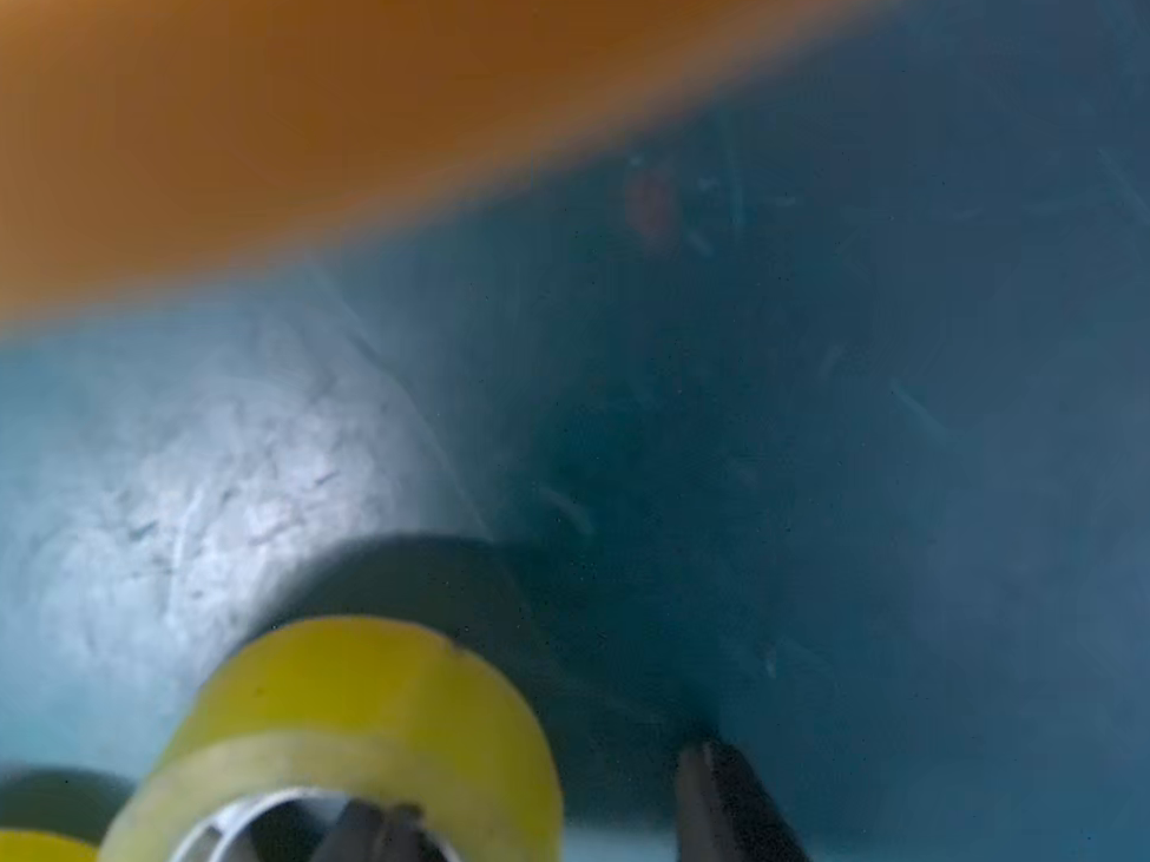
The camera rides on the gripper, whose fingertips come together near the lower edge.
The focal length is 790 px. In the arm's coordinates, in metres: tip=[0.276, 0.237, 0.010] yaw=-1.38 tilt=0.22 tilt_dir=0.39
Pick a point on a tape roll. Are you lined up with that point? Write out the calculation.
Tape roll: at (354, 706)
Where the gripper would land: (529, 835)
Offset right in the image ≈ -0.015 m
Offset up in the image ≈ 0.025 m
Image right, in the arm's axes = (cos(yaw), sin(yaw)) = (cos(-1.38), sin(-1.38)) = (0.190, -0.982)
Image up, in the arm's axes = (-sin(yaw), cos(yaw)) = (0.982, 0.190)
Move = offset right × image right + offset up × image up = -0.015 × (0.190, -0.982) + 0.025 × (0.982, 0.190) = (0.022, 0.019) m
New position = tip + move = (0.276, 0.237) + (0.022, 0.019) = (0.298, 0.256) m
Distance to move = √(0.022² + 0.019²) = 0.029 m
Lined up (within 0.02 m)? 0.029 ≥ 0.02, so no
